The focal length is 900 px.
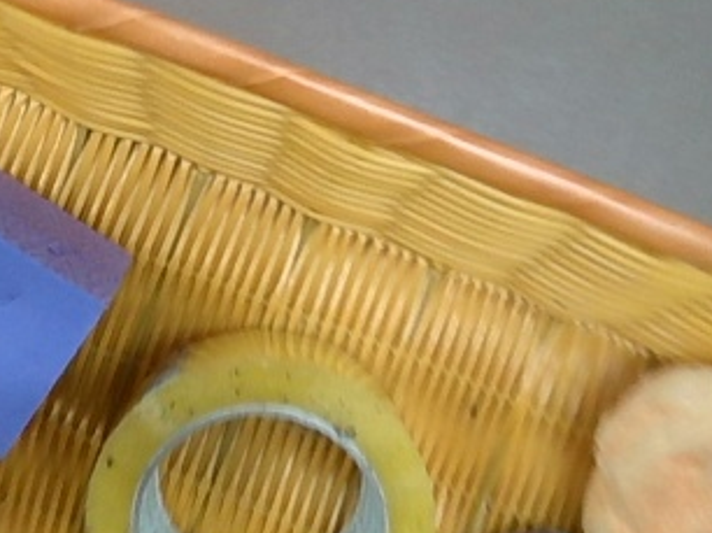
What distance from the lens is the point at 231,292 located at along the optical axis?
0.316 m

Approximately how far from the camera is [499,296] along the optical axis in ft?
1.067

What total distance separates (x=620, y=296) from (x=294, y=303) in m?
0.107

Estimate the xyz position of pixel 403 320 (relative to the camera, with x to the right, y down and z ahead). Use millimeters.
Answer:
(16, 19, 324)

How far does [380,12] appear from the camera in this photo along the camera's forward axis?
12.45 inches

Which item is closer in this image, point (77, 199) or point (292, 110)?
point (292, 110)

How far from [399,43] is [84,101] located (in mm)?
108

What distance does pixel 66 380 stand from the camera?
0.313 meters

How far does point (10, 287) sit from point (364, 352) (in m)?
0.129

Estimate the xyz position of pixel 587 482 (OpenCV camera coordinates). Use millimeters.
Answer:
(83, 79, 338)

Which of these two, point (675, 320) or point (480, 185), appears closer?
point (480, 185)

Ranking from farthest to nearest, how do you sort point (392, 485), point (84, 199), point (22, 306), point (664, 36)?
point (664, 36)
point (84, 199)
point (392, 485)
point (22, 306)

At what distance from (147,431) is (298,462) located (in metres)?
0.075

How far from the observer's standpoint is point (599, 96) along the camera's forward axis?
0.327 metres

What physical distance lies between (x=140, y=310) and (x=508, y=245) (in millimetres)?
126

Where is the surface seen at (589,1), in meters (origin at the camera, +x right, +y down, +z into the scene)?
(0.077, -0.088, 0.323)

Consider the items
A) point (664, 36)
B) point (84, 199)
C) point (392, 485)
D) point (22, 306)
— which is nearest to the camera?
point (22, 306)

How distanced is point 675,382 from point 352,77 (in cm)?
14.5

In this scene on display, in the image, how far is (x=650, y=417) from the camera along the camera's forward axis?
0.981ft

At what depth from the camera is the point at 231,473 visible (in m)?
0.325

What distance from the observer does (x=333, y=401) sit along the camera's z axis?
0.275 metres

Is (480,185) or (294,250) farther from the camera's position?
(294,250)

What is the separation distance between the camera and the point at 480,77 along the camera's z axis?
32.2 centimetres
